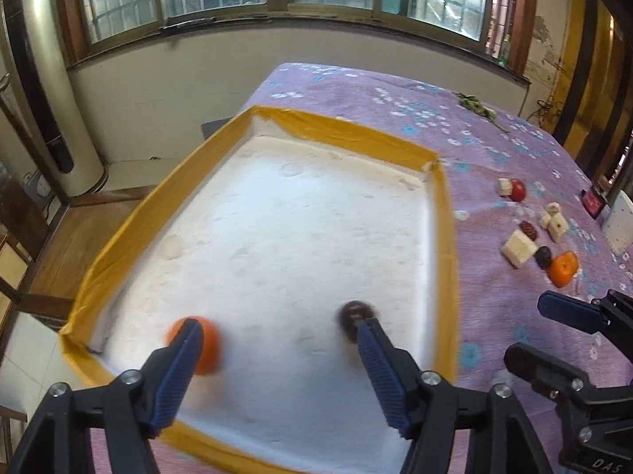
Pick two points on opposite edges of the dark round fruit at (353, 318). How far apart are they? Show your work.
Real span ≈ 2.3 cm
Edges: (344, 331), (365, 302)
Span in the image = √((365 − 344)² + (331 − 302)²) = 36 px
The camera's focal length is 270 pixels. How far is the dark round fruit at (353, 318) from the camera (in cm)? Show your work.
Depth = focal length × real span / span in the image = 270 × 2.3 / 36 = 17.2 cm
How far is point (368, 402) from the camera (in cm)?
14.3
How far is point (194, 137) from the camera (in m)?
1.481
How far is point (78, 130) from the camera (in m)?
1.209
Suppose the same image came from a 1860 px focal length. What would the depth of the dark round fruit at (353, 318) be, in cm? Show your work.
Depth = focal length × real span / span in the image = 1860 × 2.3 / 36 = 118.8 cm
